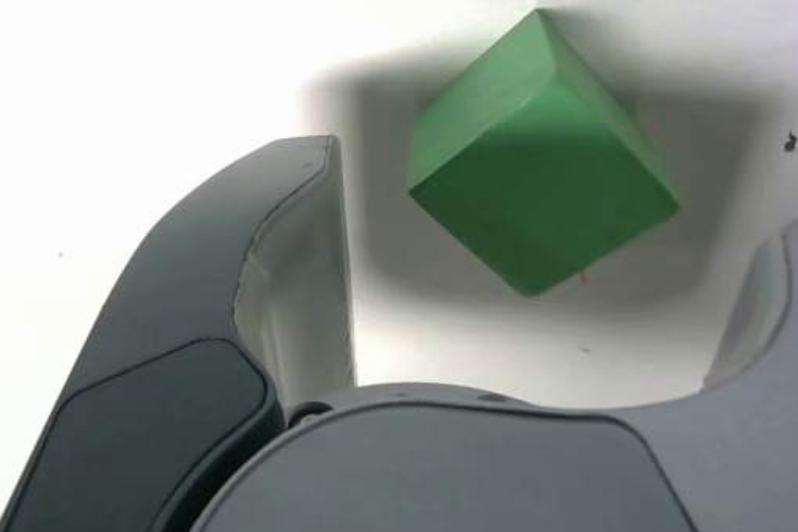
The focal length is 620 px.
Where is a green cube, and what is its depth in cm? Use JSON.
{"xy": [532, 166], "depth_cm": 12.2}
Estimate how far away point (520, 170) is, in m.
0.123
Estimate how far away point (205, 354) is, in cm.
7.4
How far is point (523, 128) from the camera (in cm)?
11.8
